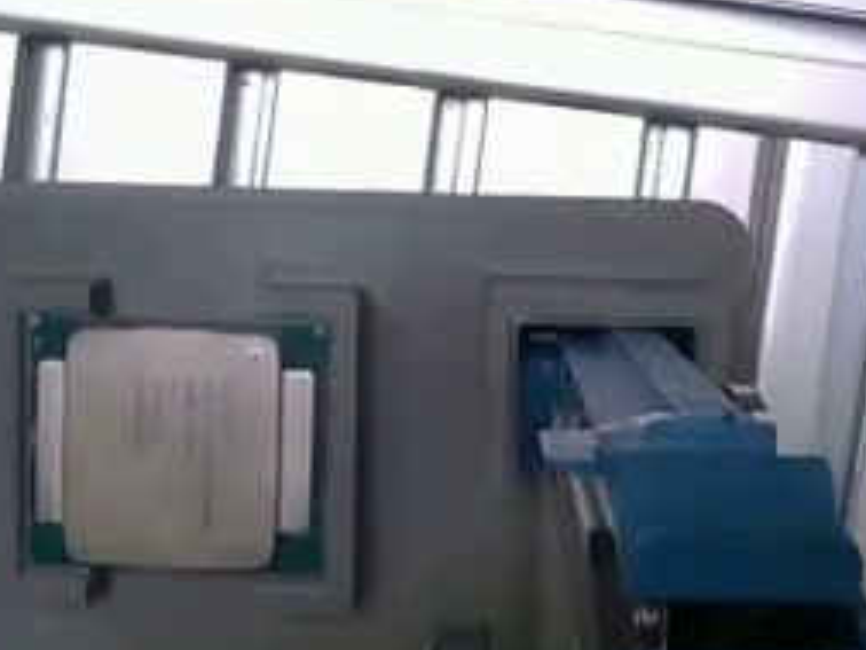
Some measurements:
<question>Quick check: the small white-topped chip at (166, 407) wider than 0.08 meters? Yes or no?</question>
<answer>No</answer>
